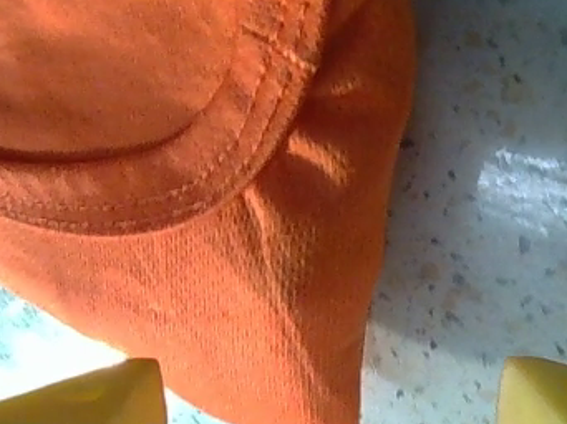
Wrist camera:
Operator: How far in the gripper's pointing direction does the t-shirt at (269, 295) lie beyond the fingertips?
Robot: 1.7 centimeters
